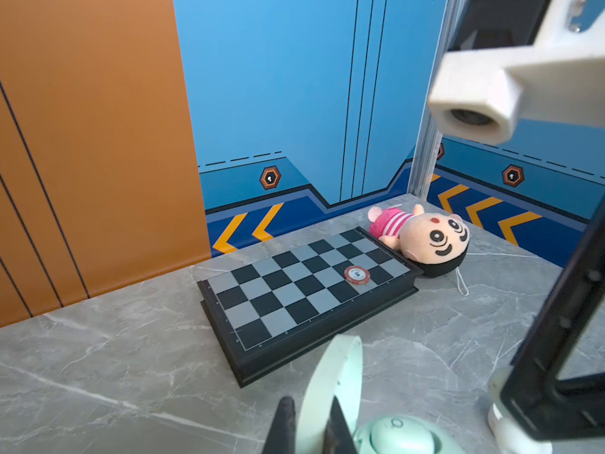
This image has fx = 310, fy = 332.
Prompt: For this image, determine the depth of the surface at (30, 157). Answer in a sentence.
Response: The camera is separated from the surface at (30, 157) by 0.397 m.

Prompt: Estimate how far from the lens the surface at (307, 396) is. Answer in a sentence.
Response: The distance between the lens and the surface at (307, 396) is 0.086 m.

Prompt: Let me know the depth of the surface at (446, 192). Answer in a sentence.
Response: The surface at (446, 192) lies at roughly 0.816 m from the camera.

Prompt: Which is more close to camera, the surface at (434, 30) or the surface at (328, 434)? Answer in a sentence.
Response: Out of the surface at (434, 30) and the surface at (328, 434), closest to the camera is the surface at (328, 434).

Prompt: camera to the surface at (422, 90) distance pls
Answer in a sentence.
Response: Along the camera's viewing axis, the surface at (422, 90) is 0.747 m out.

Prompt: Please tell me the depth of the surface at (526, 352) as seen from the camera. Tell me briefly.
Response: The surface at (526, 352) is at a depth of 0.092 m.

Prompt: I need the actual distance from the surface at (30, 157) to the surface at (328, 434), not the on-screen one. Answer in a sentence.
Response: The real-world distance between the surface at (30, 157) and the surface at (328, 434) is approximately 0.492 m.

